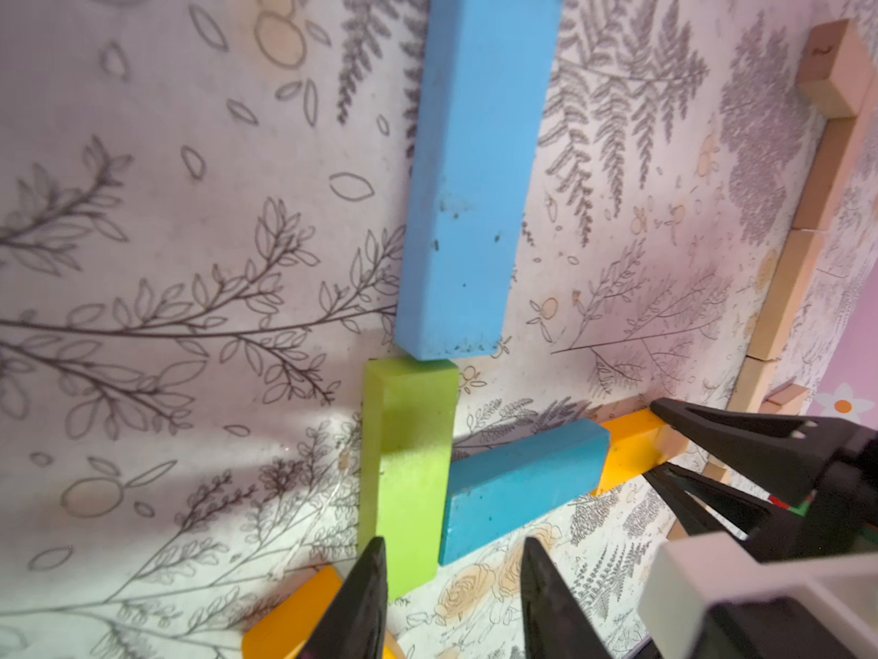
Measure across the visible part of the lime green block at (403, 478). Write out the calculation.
Physical span ≈ 2.6 cm
Opposite edges: (360, 475), (447, 482)
Span in the image = √((447 - 360)² + (482 - 475)²) = 87 px
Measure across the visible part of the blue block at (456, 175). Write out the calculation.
Physical span ≈ 3.0 cm
Opposite edges: (412, 170), (528, 184)
Span in the image = √((528 - 412)² + (184 - 170)²) = 117 px
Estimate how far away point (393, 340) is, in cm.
10.2
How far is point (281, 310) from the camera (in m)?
0.083
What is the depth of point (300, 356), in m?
0.089
